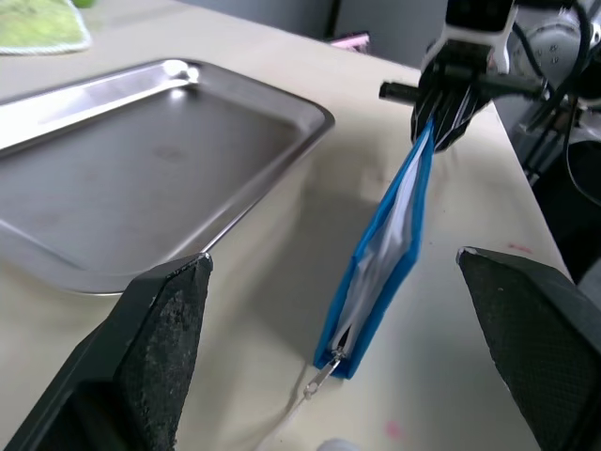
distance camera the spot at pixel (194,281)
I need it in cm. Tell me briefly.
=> 9.0cm.
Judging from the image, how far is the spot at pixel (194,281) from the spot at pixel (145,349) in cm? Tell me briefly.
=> Close to 2.8cm.
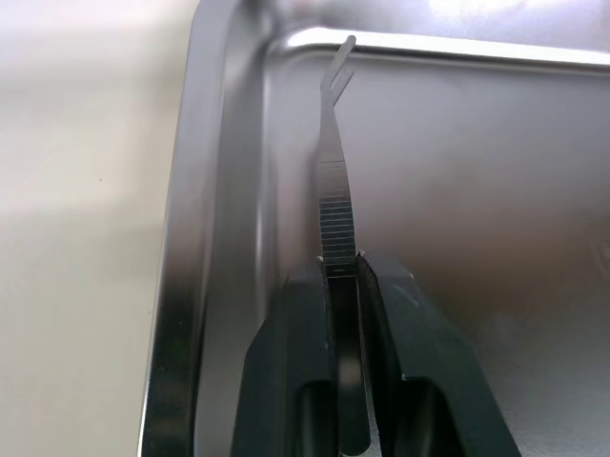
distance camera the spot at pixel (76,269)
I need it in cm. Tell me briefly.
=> 12.4cm.
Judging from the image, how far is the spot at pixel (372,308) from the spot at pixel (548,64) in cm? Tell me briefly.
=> Close to 15.7cm.
